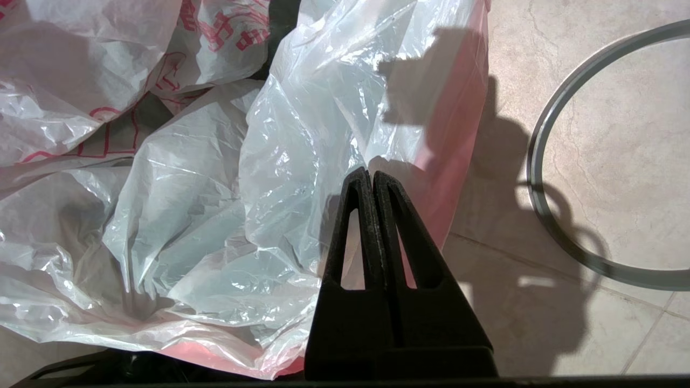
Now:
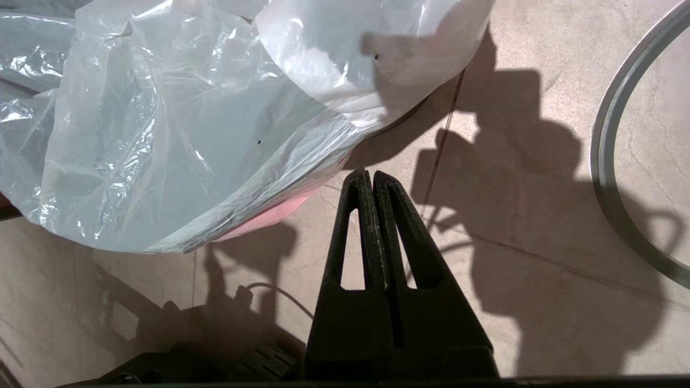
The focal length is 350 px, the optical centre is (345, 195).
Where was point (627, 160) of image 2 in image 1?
[552, 171]
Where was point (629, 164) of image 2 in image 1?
[554, 174]
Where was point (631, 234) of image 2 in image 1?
[554, 228]
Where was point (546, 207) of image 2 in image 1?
[493, 206]
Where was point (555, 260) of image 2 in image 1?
[499, 248]
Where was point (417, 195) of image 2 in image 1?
hidden
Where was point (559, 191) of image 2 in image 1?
[503, 194]
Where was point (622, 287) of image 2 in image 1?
[547, 269]
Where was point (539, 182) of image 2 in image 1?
[488, 186]
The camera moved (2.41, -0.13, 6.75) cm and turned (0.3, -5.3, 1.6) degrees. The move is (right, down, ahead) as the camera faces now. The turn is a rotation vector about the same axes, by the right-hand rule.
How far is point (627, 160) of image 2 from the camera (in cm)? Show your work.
Same point in image 1: (552, 171)
Lens distortion: small
Without the rotation = (552, 171) rotated by (-0.3, 5.3, -1.6) degrees = (597, 165)
Parallax in x = 597 - 627 = -30 px
Pixels from centre = 597 - 345 = 252 px
Depth = (focal length * move right - pixels from centre * move ahead) / parallax = (350 * 2.41 - 252 * 6.75) / (-30) = (843.5 - 1701) / (-30) = -857.5 / (-30) = 28.6 cm
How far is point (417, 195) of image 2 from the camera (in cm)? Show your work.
Same point in image 1: hidden, so can't triangulate
Estimated depth: about 36.3 cm
